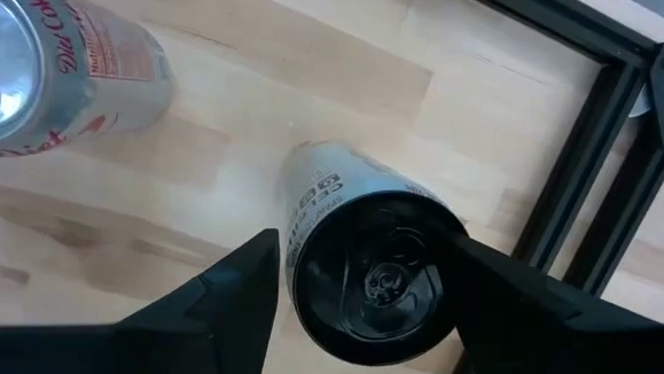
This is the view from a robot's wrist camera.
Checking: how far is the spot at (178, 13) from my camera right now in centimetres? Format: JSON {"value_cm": 22.3}
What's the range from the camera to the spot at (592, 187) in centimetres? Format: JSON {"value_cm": 28.1}
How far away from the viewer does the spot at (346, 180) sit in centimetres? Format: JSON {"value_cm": 11.8}
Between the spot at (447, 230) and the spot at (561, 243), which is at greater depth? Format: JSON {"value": "spot at (561, 243)"}
